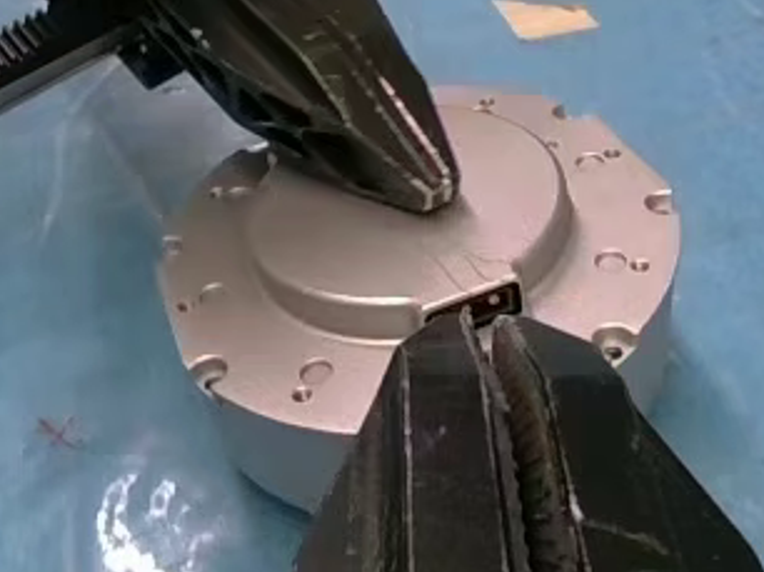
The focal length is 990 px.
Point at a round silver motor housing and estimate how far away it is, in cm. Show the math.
Location: (295, 281)
Edge pixels: (183, 357), (673, 209)
Apparent size = √((673 − 183)² + (357 − 209)²) = 512 px
Actual size ≈ 9.0 cm
Distance = focal length × actual size / apparent size = 990 × 9.0 / 512 = 17.4 cm
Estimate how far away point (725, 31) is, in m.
0.300
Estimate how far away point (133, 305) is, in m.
0.237
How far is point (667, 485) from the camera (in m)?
0.071
